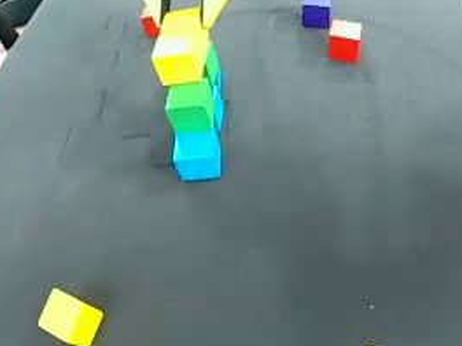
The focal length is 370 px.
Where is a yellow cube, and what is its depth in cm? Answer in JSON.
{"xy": [72, 320], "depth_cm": 22.8}
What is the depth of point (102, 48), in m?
0.411
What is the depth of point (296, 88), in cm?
32.3
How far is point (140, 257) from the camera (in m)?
0.273
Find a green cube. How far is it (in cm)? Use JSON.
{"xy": [189, 107], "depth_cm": 25.3}
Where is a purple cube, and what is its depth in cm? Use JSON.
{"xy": [317, 2], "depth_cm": 33.6}
